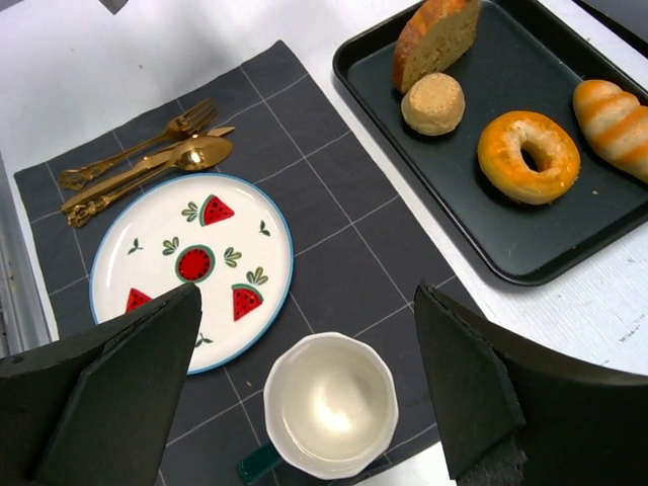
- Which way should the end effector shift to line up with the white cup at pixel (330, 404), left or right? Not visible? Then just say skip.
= right
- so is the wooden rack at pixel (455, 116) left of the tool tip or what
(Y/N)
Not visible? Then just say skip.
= skip
